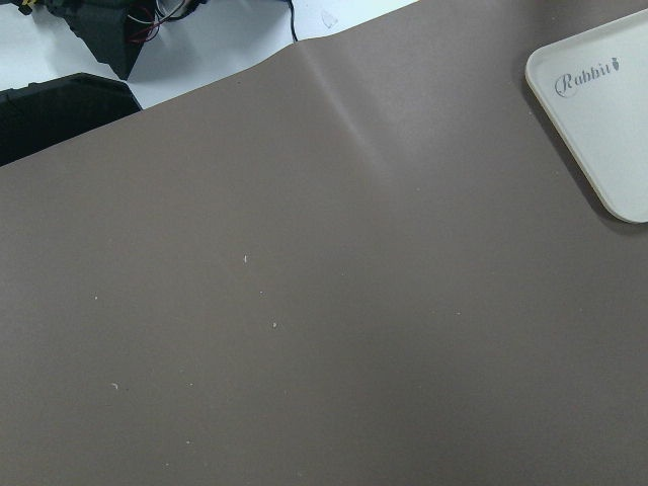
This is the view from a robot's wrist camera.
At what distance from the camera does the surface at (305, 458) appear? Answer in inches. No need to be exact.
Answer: Looks like 16 inches.
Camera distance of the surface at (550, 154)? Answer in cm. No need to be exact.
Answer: Approximately 50 centimeters.
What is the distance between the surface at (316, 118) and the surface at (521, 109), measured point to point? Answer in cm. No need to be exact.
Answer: Around 22 centimeters, point to point.
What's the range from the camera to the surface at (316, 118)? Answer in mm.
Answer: About 510 millimeters from the camera.
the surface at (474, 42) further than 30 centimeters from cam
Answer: Yes.
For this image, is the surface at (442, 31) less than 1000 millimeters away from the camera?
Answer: Yes.
